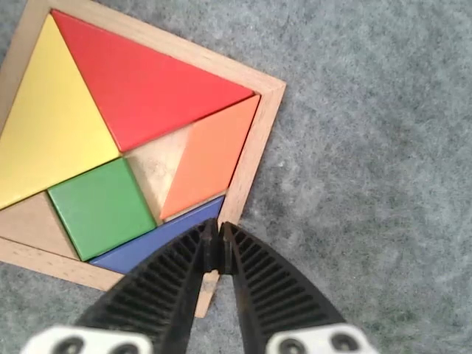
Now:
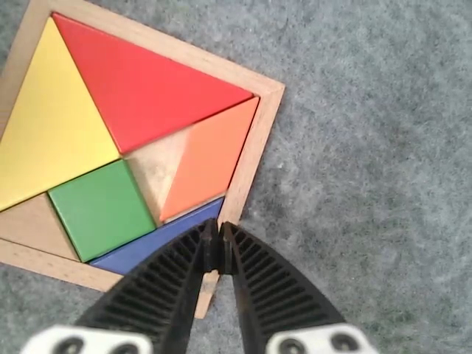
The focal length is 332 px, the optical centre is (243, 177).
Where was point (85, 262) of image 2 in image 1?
[85, 261]
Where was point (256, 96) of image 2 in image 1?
[257, 94]
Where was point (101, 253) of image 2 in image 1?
[101, 252]
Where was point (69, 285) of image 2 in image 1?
[69, 283]
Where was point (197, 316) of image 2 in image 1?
[197, 315]
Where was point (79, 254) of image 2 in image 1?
[79, 252]
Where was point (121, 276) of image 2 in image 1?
[121, 275]
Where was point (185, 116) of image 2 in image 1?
[185, 114]
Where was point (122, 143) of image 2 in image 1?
[121, 141]
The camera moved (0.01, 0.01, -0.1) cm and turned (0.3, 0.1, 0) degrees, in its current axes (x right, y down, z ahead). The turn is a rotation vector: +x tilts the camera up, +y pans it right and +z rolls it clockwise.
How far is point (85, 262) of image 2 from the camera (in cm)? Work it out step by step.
Same point in image 1: (85, 261)
Lens distortion: small
With the camera's turn undone = (85, 261) rotated by (-0.3, -0.1, 0) degrees = (84, 263)
Parallax in x = 84 − 85 = -1 px, too small to triangulate
Depth by eye ≈ 15.0 cm
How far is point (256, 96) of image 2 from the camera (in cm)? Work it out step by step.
Same point in image 1: (257, 94)
Lens distortion: small
With the camera's turn undone = (257, 94) rotated by (-0.3, -0.1, 0) degrees = (256, 96)
Parallax in x = 256 − 256 = 0 px, too small to triangulate
Depth by eye ≈ 16.2 cm
